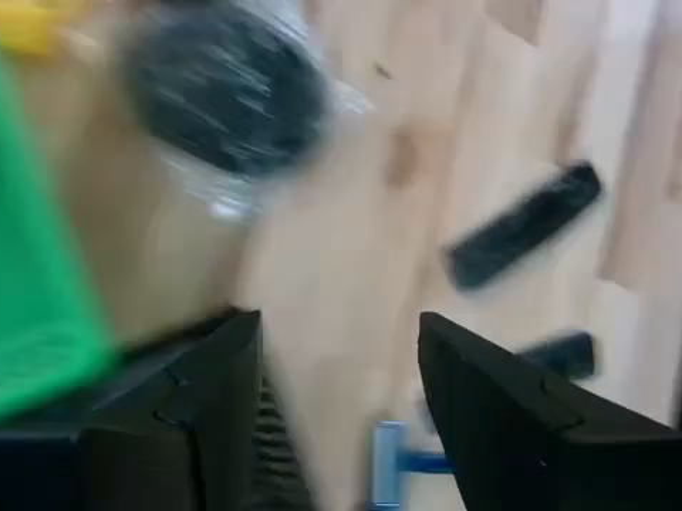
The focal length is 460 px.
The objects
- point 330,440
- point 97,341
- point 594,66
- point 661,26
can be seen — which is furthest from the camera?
point 661,26

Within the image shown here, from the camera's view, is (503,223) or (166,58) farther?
(503,223)

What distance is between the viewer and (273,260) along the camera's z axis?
21.7 cm

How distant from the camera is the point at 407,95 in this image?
250mm

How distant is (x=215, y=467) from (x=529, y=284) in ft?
0.827

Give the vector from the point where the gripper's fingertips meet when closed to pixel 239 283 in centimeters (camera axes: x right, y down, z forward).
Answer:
(-4.8, -0.7, 10.0)

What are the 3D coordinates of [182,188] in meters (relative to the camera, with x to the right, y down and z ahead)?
(-0.071, -0.030, 0.200)

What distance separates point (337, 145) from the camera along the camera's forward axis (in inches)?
9.14

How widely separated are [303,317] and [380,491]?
0.314ft

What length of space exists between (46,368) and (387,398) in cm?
16.3

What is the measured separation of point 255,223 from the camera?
0.213 meters

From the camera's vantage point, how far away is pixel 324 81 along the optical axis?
227 mm

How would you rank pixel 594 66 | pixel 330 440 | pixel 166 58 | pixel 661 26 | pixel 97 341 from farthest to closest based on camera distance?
pixel 661 26, pixel 594 66, pixel 330 440, pixel 166 58, pixel 97 341

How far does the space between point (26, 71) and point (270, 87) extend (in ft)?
0.328

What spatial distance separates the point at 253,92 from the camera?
20.3 centimetres

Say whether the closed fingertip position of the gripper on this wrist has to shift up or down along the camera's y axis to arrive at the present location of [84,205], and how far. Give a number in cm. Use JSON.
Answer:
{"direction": "up", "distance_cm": 4.1}

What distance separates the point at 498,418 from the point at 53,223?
13.0 cm

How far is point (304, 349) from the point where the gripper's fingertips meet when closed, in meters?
0.118

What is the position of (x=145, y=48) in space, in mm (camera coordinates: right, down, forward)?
(-82, -87, 187)

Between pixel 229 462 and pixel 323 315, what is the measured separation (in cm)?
15.3

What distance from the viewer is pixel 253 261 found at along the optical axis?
213mm

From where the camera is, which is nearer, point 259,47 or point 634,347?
point 259,47

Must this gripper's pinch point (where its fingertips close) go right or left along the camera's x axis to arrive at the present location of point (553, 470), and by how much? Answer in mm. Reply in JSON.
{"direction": "right", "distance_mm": 27}

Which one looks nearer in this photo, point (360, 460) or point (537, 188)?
point (360, 460)

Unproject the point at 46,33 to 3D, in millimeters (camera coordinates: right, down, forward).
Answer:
(-117, -88, 172)

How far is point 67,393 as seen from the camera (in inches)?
5.30

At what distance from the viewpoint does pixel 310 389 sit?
224 millimetres
